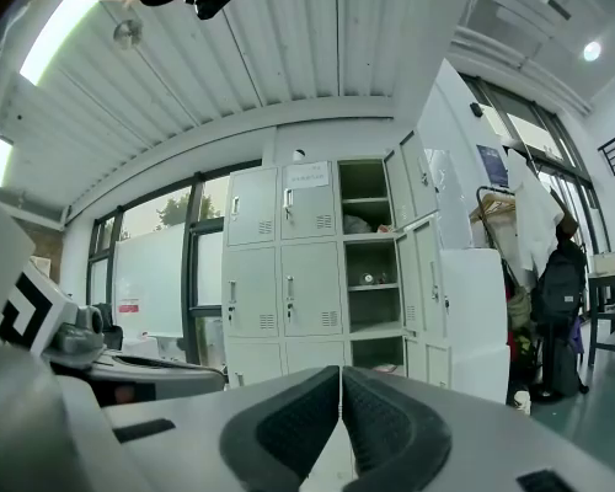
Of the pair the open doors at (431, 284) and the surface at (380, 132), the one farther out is the surface at (380, 132).
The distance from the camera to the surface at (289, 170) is 100.3 centimeters.
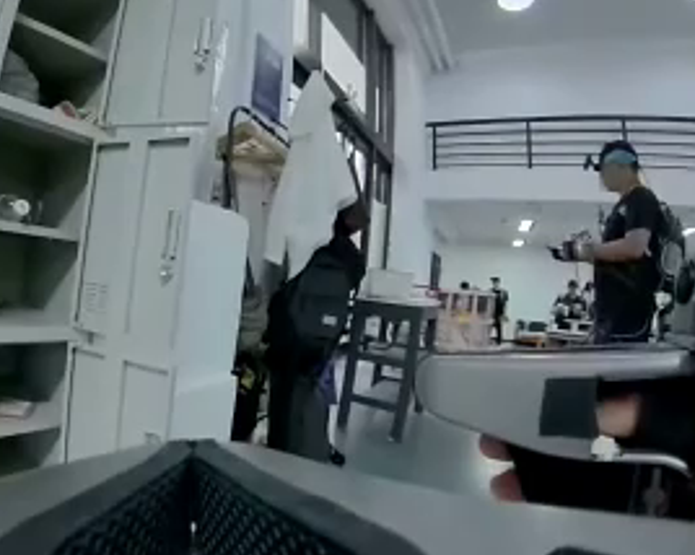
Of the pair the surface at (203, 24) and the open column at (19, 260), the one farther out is the open column at (19, 260).
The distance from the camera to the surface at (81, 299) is 69.5 centimeters.
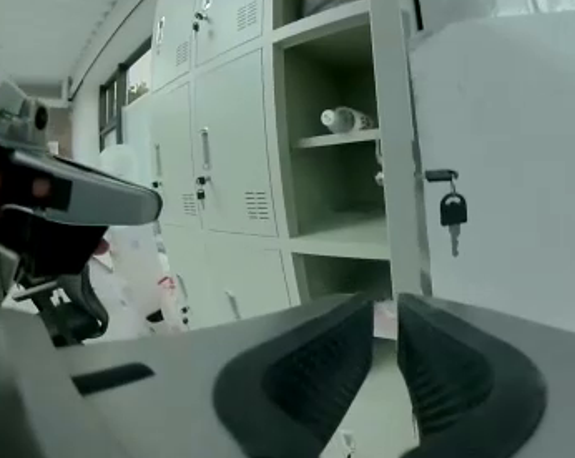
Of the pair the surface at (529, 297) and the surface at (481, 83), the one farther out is the surface at (529, 297).
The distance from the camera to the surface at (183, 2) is 63.7 centimeters.
